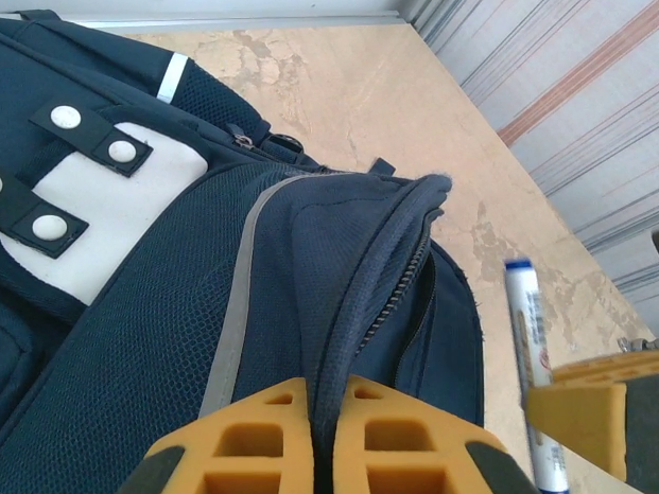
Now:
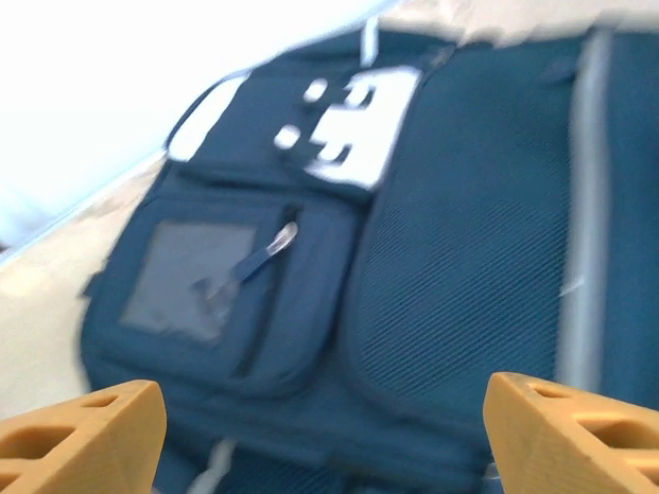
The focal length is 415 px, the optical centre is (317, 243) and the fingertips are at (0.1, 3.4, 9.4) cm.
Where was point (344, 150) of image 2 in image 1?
[72, 230]
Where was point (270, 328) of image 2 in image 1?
out of view
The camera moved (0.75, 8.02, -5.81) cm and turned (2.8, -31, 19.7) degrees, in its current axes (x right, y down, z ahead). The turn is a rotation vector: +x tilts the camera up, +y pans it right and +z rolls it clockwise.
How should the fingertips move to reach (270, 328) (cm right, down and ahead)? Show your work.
In image 1: out of view, so can't triangulate
Estimated depth ≈ 23.3 cm
Right of the camera = (x - centre x) × depth / focal length = (270 - 317) × 23.3 / 415 = -2.6 cm
Down from the camera = (y - centre y) × depth / focal length = (328 - 243) × 23.3 / 415 = 4.8 cm
From the fingertips = (right, down, depth) - fingertips = (-2.6, 4.8, 23.3) - (0.1, 3.4, 9.4) = (-2.7, 1.4, 13.9) cm
Between the fingers? no
